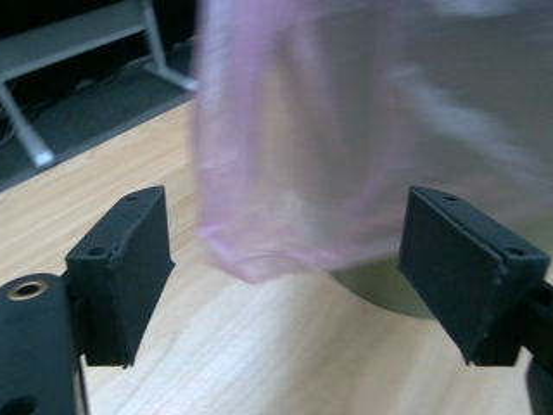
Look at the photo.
- Give me the depth of the spot at pixel x=99, y=344.
Options: 35.0 cm | 7.3 cm | 16.0 cm
- 7.3 cm
- I want to know how far the spot at pixel x=12, y=305 is from the camera.
Options: 12.7 cm | 3.0 cm | 6.1 cm | 1.4 cm
- 6.1 cm
- how far behind the spot at pixel x=196, y=327, depth-wise, is the spot at pixel x=21, y=236?
Options: 3.1 cm | 6.5 cm
- 6.5 cm
- Depth of the spot at pixel x=315, y=280 from the viewer?
Options: 25.9 cm | 51.7 cm
- 25.9 cm
- At what distance from the camera does the spot at pixel x=180, y=73 appear?
Options: 338.2 cm | 201.2 cm | 71.2 cm | 119.7 cm
- 201.2 cm
